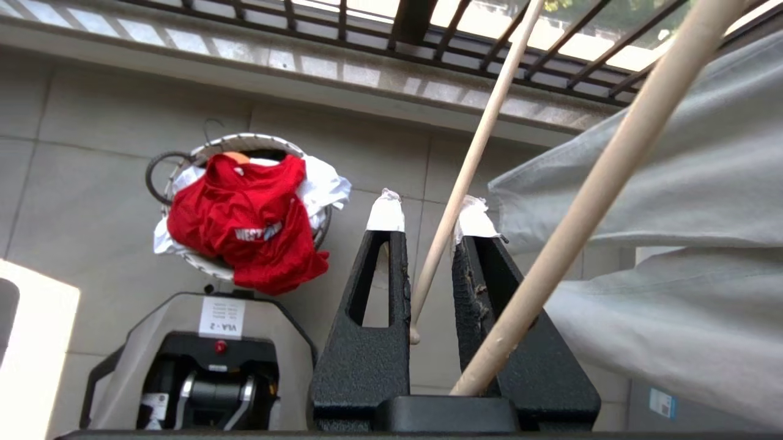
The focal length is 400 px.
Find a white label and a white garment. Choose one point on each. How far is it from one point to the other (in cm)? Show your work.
White label: at (221, 310), depth ≈ 96.5 cm
White garment: at (673, 321), depth ≈ 45.3 cm
Offset in the image plane ≈ 74.5 cm
Depth offset = 96.5 − 45.3 = 51.2 cm
Total distance = √(offset in the image plane² + depth offset²) = √(74.5² + 51.2²) = 90.4 cm
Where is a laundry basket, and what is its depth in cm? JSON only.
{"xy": [257, 145], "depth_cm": 93.9}
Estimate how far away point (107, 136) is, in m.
1.184
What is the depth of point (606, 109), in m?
1.114
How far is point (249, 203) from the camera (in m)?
0.857
